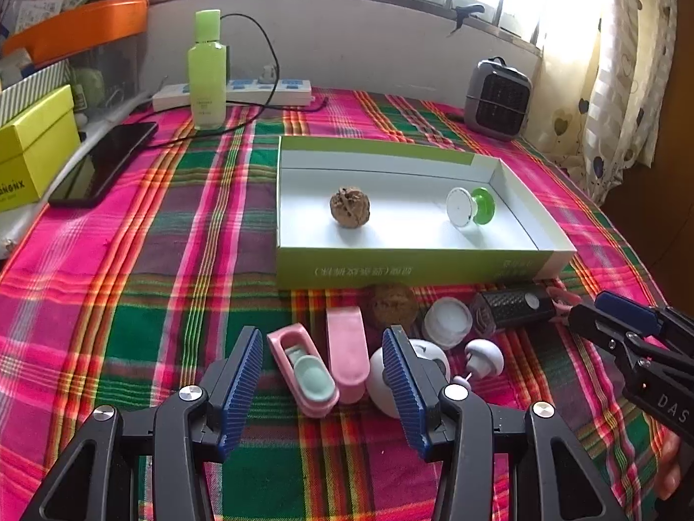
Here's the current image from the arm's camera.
Q1. At the same distance, could all of the grey heater be captured in a frame sized to just contain the brown wrinkled walnut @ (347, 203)?
1) no
2) yes
A1. 1

Q2. If the photo were cut vertically halfway between the brown wrinkled walnut and the grey heater, would the brown wrinkled walnut be on the right or left piece?
1) right
2) left
A2. 2

Q3. If the camera can't move and both are equally far away, which of the grey heater or the brown wrinkled walnut would need a more telephoto setting to fill the picture?
1) the brown wrinkled walnut
2) the grey heater
A3. 1

Q4. If some code reports x(the grey heater) < x(the green bottle @ (207, 57)) for this photo, which way across the image, right or left, does its x-axis run?
1) left
2) right
A4. 1

Q5. Would a student be correct in claiming the camera is closer to the grey heater than to the brown wrinkled walnut?
1) no
2) yes
A5. 1

